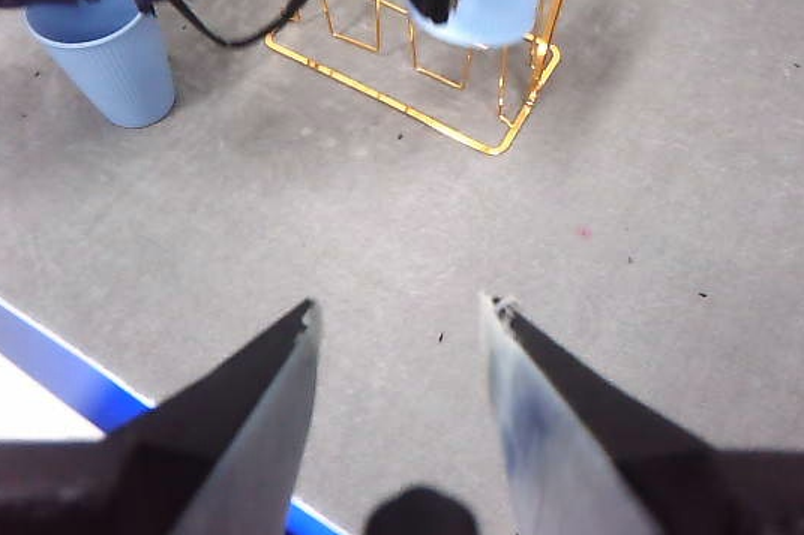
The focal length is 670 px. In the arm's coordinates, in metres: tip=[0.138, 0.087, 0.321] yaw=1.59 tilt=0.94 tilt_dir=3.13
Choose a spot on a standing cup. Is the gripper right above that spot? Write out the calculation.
Standing cup: at (113, 53)
Going straight down, the gripper lands at: (380, 516)
Error right in the picture: about -0.185 m
Error up in the picture: about 0.259 m
Picture right, in the arm's axes = (cos(yaw), sin(yaw)) = (cos(1.59), sin(1.59)) = (-0.019, 1.000)
Picture up, in the arm's axes = (-sin(yaw), cos(yaw)) = (-1.000, -0.019)
Move = error right * picture right + error up * picture up = -0.185 * (-0.019, 1.000) + 0.259 * (-1.000, -0.019) = (-0.255, -0.190) m
Target = tip + move = (0.138, 0.087) + (-0.255, -0.190) = (-0.117, -0.103) m
Distance to move = sqrt((-0.255)^2 + (-0.190)^2) = 0.318 m
Lined up (within 0.02 m)? 0.318 >= 0.02, so no
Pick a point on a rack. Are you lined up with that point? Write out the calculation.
Rack: at (500, 147)
Going straight down, the gripper lands at: (380, 516)
Error right in the picture: about 0.083 m
Error up in the picture: about 0.255 m
Picture right, in the arm's axes = (cos(yaw), sin(yaw)) = (cos(1.59), sin(1.59)) = (-0.019, 1.000)
Picture up, in the arm's axes = (-sin(yaw), cos(yaw)) = (-1.000, -0.019)
Move = error right * picture right + error up * picture up = 0.083 * (-0.019, 1.000) + 0.255 * (-1.000, -0.019) = (-0.257, 0.078) m
Target = tip + move = (0.138, 0.087) + (-0.257, 0.078) = (-0.119, 0.165) m
Distance to move = sqrt((-0.257)^2 + 0.078^2) = 0.269 m
Lined up (within 0.02 m)? 0.269 >= 0.02, so no
